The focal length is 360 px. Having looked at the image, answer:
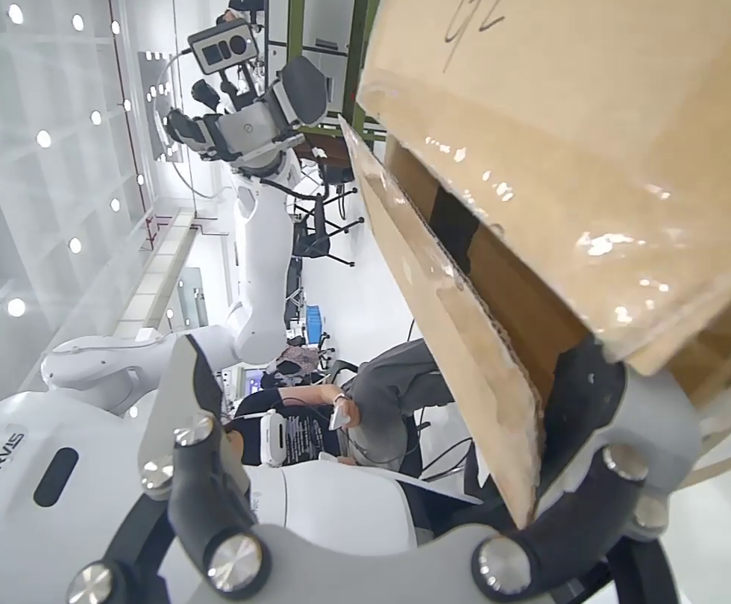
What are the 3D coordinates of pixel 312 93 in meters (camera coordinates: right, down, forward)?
(-0.054, -0.211, 0.366)

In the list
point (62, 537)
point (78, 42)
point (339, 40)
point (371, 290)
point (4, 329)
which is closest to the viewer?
point (62, 537)

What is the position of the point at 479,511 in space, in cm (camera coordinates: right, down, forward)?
(25.7, 47.4, 75.8)

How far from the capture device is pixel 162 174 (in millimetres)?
6265

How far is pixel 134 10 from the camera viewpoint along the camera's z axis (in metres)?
5.50

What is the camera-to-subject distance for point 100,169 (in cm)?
551.2

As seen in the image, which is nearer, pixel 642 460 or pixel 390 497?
pixel 642 460

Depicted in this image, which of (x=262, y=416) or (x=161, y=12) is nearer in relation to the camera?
(x=262, y=416)

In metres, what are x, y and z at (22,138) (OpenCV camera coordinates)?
(-4.024, -1.919, 4.152)

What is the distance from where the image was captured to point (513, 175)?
102 mm

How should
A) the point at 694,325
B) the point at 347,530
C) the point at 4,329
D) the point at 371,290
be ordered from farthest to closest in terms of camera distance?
the point at 4,329 > the point at 371,290 > the point at 347,530 > the point at 694,325

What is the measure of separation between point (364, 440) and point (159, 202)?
22.193 feet

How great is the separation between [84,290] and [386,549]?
6309mm

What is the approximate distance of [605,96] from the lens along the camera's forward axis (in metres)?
0.08

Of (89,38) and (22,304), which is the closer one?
(22,304)

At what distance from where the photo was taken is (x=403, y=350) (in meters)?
1.06

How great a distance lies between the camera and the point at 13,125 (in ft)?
13.20

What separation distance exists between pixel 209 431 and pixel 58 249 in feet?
20.38

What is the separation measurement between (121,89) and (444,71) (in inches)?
304.71

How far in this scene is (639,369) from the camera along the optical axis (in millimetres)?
71

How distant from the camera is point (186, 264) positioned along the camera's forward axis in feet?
20.69

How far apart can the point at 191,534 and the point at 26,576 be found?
0.44 meters

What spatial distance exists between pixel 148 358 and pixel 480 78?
675 mm
